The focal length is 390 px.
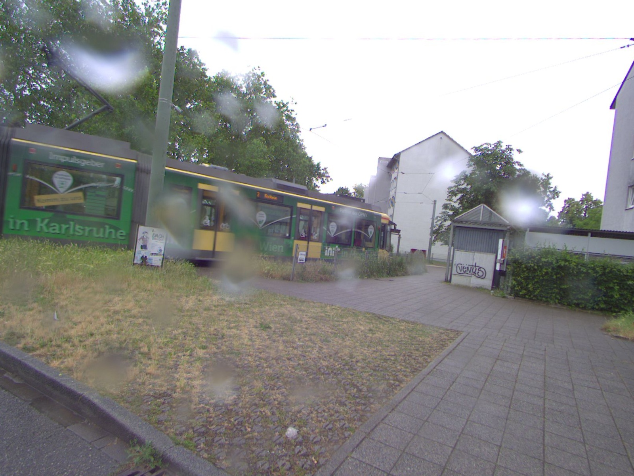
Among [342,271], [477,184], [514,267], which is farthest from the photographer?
[477,184]

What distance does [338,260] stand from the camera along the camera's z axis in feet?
46.6

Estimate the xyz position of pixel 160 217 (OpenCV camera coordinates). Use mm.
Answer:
(-3729, -454, 9404)

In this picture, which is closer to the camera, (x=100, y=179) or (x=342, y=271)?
(x=100, y=179)

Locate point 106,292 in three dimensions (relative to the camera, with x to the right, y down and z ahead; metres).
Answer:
(-3.73, 0.94, 6.97)

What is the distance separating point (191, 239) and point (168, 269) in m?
3.33

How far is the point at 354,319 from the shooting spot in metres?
7.31

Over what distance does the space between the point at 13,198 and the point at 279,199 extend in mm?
8033

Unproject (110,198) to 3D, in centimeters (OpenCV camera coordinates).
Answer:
(-590, -106, 1129)

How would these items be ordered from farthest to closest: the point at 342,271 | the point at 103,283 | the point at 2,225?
the point at 342,271
the point at 2,225
the point at 103,283

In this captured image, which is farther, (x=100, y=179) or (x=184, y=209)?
(x=184, y=209)

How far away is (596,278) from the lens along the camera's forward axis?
442 inches

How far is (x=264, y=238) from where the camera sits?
48.2 feet

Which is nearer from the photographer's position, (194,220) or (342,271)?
(194,220)

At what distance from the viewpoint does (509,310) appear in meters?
10.1

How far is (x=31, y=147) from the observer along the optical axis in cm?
1045

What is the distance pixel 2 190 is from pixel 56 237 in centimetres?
162

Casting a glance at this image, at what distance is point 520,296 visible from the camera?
40.4 ft

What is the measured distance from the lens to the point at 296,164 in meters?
46.2

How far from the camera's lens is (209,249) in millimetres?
13252

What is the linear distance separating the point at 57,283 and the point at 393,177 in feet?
185

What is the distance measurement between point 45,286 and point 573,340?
9.44 m

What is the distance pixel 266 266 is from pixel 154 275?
4607 millimetres
